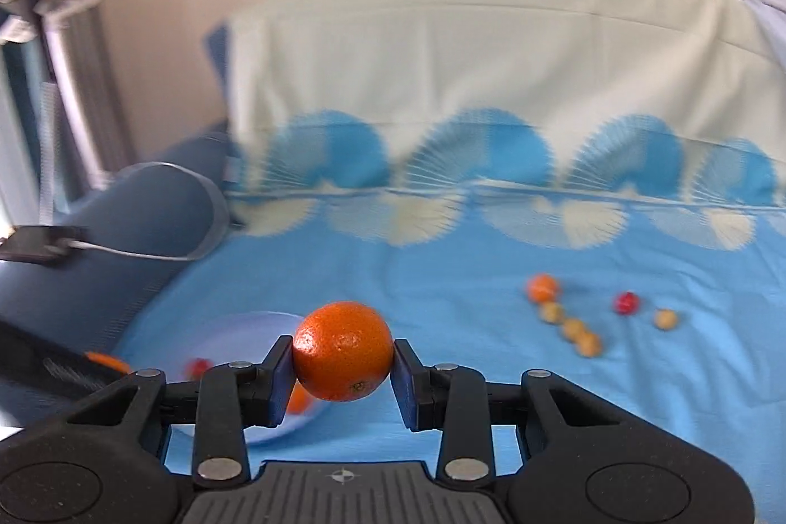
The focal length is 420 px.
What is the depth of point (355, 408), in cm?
39.4
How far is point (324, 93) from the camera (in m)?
0.740
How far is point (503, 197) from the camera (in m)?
0.667
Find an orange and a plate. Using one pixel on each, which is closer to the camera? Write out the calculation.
Orange: at (343, 342), depth: about 12.1 cm
Plate: at (241, 337), depth: about 49.1 cm
Depths: 12.1 < 49.1
Closer to the camera: orange
